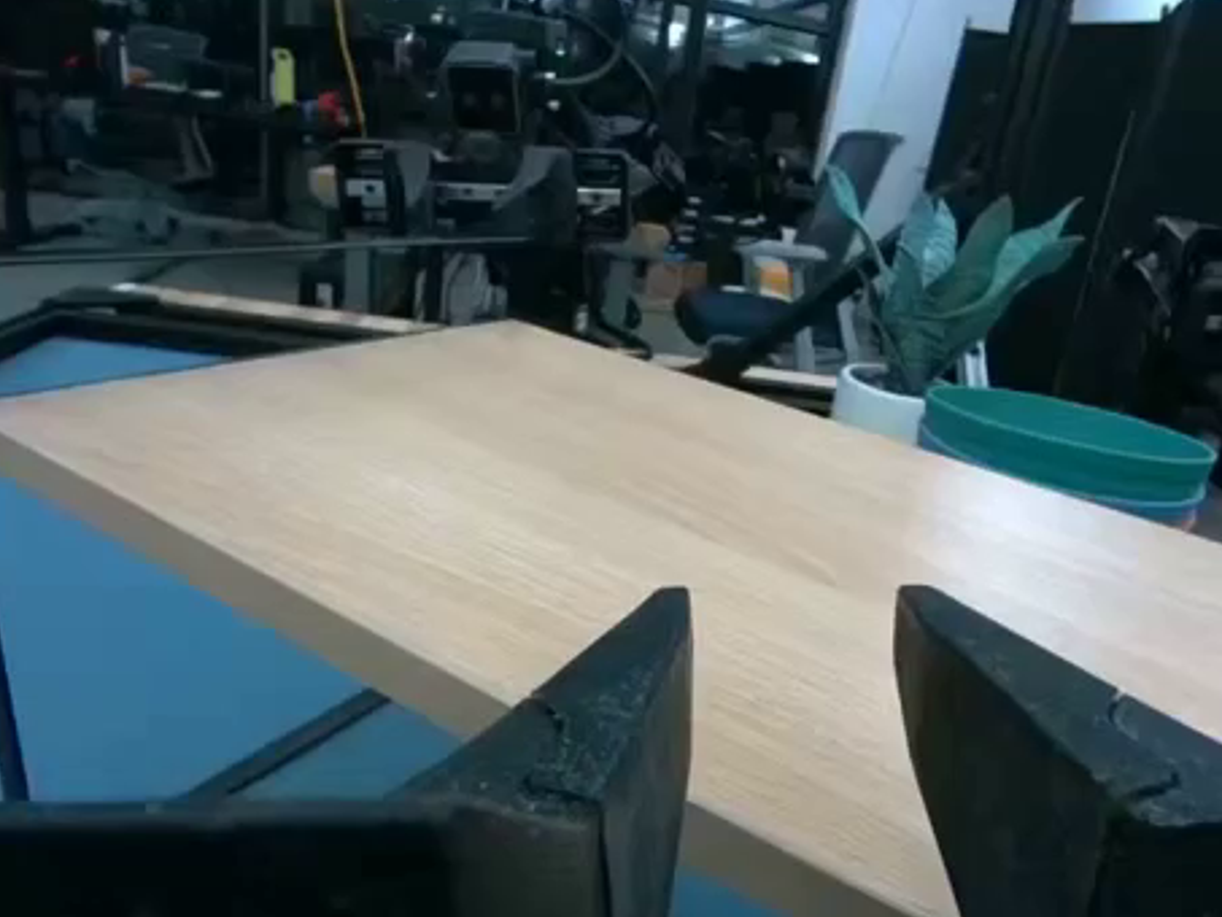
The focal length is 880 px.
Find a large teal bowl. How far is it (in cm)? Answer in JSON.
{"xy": [1074, 449], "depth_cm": 34.4}
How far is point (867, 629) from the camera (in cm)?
17.9
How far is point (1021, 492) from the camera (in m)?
0.275
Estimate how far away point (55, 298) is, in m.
0.695
